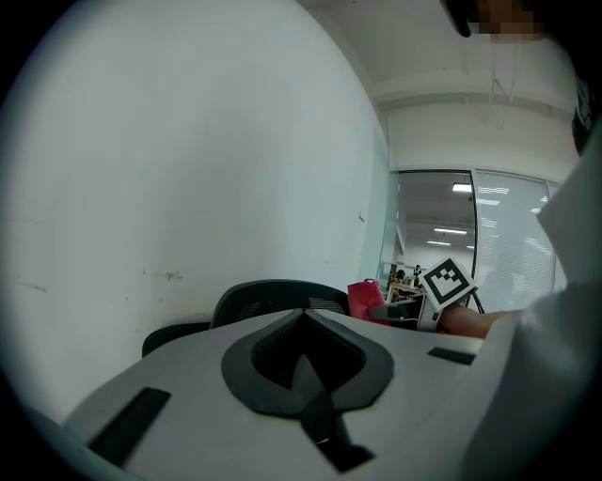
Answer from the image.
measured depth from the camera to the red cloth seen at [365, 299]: 26.1 cm.
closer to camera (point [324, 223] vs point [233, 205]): Point [233, 205].
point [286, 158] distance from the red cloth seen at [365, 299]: 39.6 cm.
